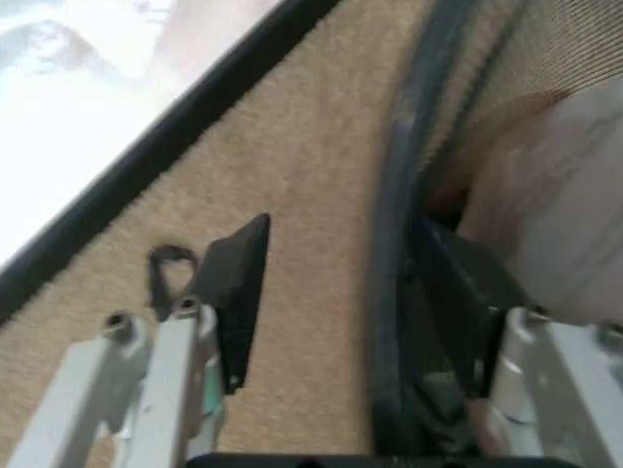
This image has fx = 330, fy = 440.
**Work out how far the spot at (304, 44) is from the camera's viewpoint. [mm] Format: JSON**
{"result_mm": 376}

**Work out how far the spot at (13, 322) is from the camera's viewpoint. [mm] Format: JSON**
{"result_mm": 352}

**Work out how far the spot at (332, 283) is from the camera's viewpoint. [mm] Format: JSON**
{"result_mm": 351}

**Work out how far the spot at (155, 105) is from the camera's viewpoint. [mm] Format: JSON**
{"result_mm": 303}

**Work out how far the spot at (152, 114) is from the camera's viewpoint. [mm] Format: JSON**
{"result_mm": 309}

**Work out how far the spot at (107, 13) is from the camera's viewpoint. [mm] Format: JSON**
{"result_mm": 158}

